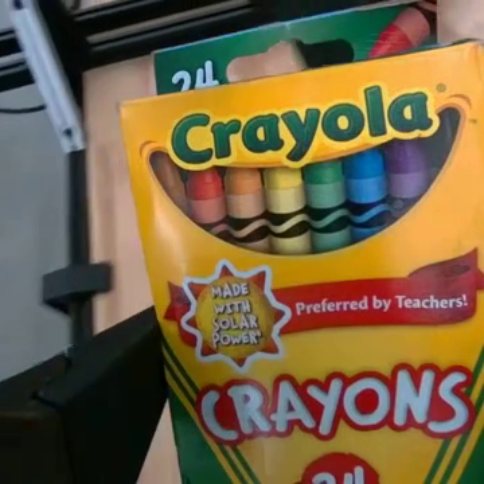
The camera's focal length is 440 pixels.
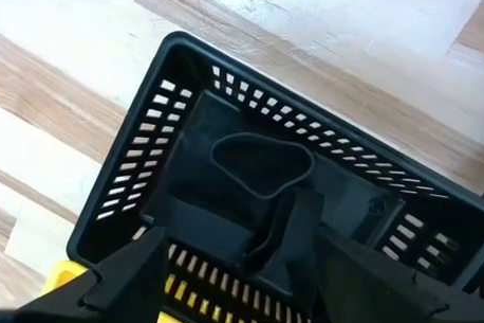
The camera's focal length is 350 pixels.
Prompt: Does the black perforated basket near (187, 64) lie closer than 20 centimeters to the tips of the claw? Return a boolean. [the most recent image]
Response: true

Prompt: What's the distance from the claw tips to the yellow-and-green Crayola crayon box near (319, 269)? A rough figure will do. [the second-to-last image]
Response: 3 centimeters

